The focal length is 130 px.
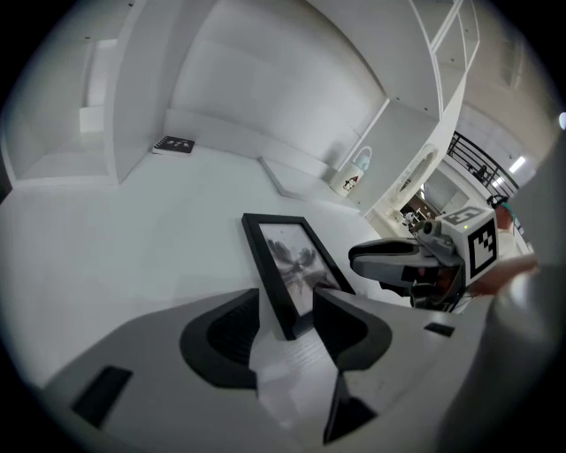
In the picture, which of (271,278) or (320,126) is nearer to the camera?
(271,278)

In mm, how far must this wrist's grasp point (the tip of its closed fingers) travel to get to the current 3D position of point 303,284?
36

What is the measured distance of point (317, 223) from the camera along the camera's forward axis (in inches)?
11.11

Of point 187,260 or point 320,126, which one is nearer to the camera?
point 187,260

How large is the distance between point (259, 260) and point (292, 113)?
1.473 feet

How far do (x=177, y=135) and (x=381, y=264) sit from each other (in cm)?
48.7

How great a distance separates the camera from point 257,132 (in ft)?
1.134

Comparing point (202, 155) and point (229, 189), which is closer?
point (229, 189)

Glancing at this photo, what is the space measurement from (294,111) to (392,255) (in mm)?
461

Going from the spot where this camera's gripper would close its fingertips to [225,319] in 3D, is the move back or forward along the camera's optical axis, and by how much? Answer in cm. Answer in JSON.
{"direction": "back", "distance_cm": 5.6}

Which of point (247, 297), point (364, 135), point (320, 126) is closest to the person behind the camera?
point (247, 297)

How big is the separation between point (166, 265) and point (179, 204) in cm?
8.6

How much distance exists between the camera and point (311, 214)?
0.977 feet

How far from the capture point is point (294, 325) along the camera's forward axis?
102 millimetres

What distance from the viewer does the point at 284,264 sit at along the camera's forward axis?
0.488 ft

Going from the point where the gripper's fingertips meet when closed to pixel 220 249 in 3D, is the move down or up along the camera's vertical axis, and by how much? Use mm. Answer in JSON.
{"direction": "up", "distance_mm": 27}

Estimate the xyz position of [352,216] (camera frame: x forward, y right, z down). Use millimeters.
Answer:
(446, 239, -32)

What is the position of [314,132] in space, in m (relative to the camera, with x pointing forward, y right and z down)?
(0.425, 0.106, -0.341)

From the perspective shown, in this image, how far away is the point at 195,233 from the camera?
133mm

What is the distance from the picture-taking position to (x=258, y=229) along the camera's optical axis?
164mm

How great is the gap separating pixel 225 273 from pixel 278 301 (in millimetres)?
57

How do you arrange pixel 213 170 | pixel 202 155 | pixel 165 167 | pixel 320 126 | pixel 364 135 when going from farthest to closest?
pixel 364 135
pixel 320 126
pixel 202 155
pixel 213 170
pixel 165 167

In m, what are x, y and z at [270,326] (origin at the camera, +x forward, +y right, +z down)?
(0.101, -0.013, 0.090)

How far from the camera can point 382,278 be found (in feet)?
0.415

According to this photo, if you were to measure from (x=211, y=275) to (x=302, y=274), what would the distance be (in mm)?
98

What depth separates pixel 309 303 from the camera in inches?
4.94

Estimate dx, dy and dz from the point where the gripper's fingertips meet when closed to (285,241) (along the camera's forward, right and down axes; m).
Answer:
(0.065, -0.008, -0.031)
